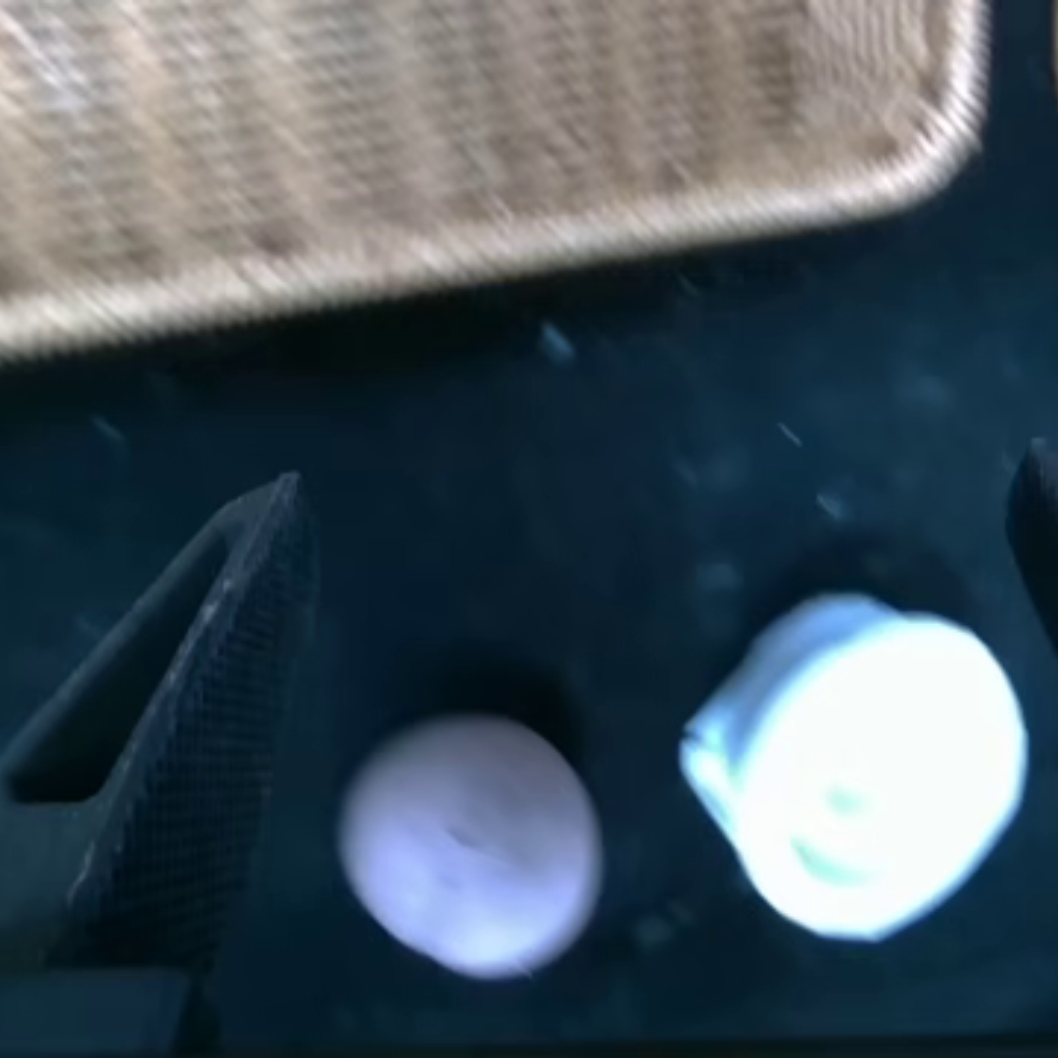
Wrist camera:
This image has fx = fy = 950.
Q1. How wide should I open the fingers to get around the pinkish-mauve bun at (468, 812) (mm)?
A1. approximately 74 mm

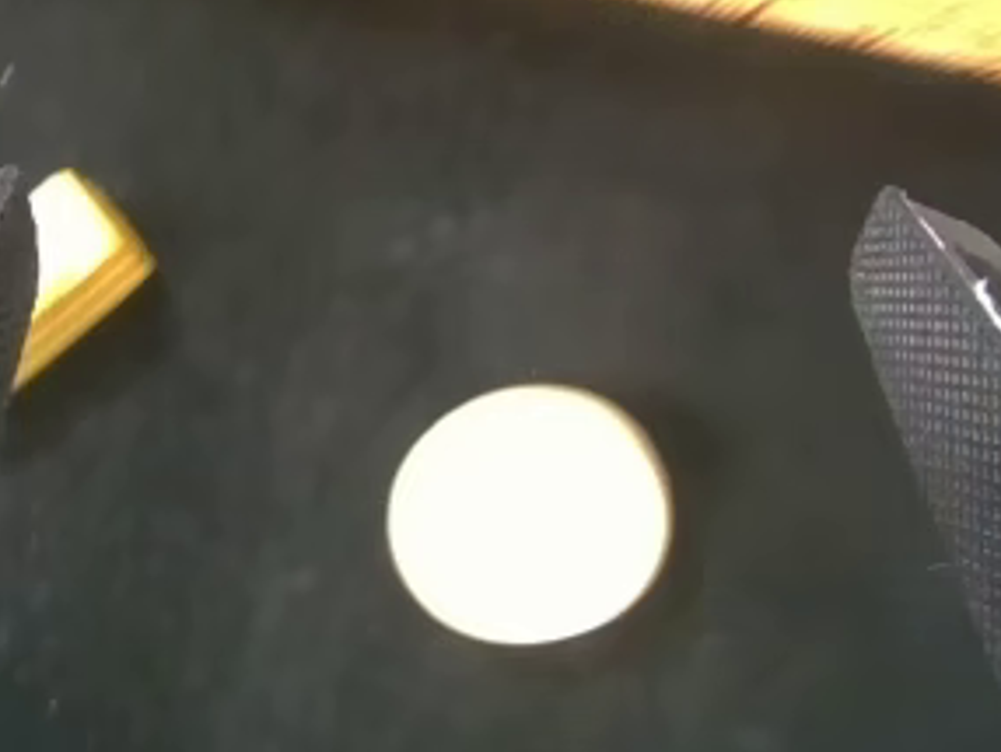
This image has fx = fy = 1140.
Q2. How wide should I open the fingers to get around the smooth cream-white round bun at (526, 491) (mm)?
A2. approximately 64 mm

